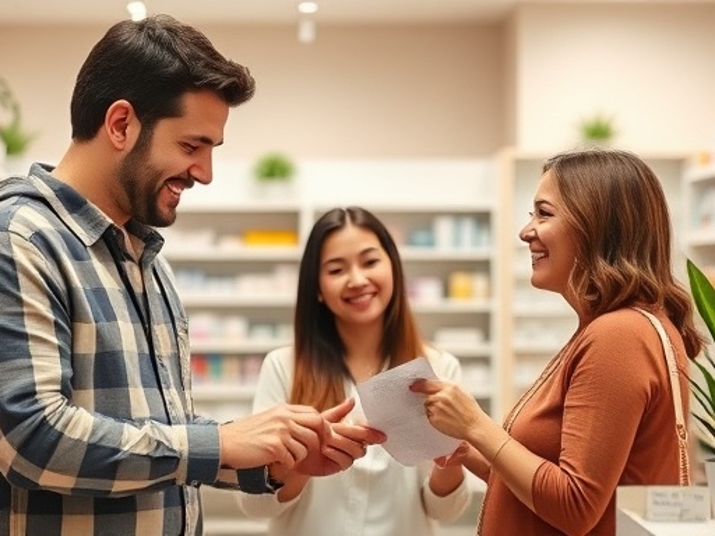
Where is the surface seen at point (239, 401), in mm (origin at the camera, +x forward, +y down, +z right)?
(8014, 897, -794)

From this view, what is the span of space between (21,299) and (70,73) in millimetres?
7577

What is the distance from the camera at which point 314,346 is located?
331 centimetres

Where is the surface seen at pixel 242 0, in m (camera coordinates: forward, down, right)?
(8.27, -1.86, -0.80)

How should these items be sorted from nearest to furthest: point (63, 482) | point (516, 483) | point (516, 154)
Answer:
point (63, 482) < point (516, 483) < point (516, 154)

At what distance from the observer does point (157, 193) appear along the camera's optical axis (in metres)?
1.98

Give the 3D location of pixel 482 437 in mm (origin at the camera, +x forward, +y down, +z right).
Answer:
(2259, 319, 235)

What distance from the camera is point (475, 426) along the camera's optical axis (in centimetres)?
227

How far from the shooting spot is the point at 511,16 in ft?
28.6

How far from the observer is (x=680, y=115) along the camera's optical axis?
853 centimetres

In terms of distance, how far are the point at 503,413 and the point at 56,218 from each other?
6163 mm

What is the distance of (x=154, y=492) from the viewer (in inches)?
73.3

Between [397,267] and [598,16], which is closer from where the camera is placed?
[397,267]

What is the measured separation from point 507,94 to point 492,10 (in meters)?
0.63

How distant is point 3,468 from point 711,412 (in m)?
1.32

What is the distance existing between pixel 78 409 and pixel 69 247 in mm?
281

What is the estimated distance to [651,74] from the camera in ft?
28.1

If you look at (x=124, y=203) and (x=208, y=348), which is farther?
(x=208, y=348)

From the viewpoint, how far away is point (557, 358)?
2.39 m

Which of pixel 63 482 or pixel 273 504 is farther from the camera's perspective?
pixel 273 504

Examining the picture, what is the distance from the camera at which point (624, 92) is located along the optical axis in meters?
8.53

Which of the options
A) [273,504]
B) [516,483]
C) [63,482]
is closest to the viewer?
[63,482]

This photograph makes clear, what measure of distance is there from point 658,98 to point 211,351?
11.8 ft
